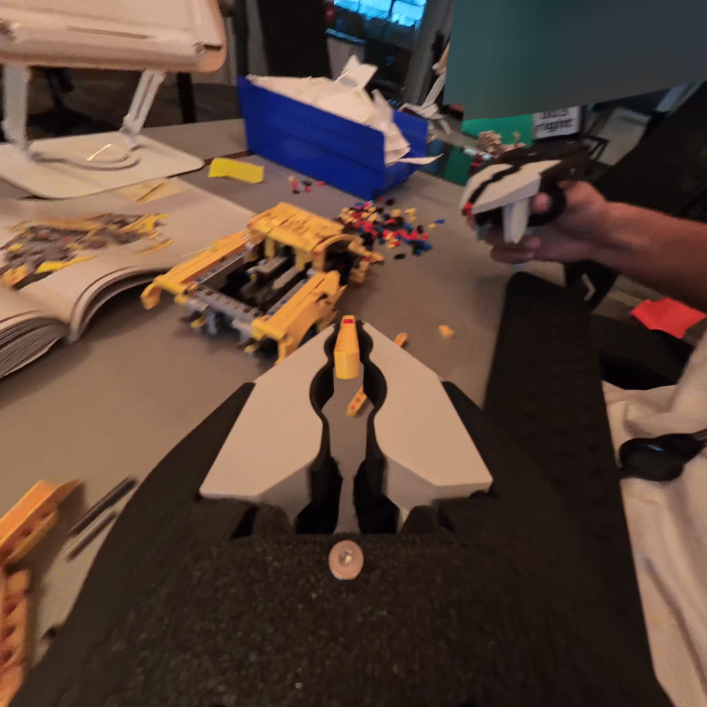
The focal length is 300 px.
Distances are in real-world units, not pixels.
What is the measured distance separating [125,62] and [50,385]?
355mm

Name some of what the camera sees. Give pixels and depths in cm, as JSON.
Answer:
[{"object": "half-built yellow lego car", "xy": [264, 275], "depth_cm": 24.0}, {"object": "blue bin", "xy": [329, 141], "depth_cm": 47.4}, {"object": "open instruction book", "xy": [88, 245], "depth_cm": 24.9}, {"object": "yellow lego beam", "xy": [346, 350], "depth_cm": 11.3}, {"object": "table", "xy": [134, 401], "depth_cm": 19.6}]

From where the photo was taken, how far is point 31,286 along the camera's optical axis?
0.708ft

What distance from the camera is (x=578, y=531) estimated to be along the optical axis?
17.4 centimetres

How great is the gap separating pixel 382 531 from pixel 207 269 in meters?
0.224

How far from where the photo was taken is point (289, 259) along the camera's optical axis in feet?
0.875

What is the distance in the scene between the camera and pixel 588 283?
1042mm

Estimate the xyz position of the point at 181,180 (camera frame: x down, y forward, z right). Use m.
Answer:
(-0.249, 0.426, -0.247)

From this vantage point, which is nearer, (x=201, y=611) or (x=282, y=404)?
(x=201, y=611)

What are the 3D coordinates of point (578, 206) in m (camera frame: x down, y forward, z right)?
(-0.143, 0.289, 0.219)

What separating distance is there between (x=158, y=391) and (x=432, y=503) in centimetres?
20.7

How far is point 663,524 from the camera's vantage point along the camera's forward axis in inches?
7.61

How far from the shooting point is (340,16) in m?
4.418

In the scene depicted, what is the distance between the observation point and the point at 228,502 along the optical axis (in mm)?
62

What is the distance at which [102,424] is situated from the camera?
183 mm

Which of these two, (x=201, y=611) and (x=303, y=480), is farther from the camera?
(x=303, y=480)

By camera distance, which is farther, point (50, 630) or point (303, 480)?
point (50, 630)

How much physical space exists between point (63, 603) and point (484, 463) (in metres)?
0.189
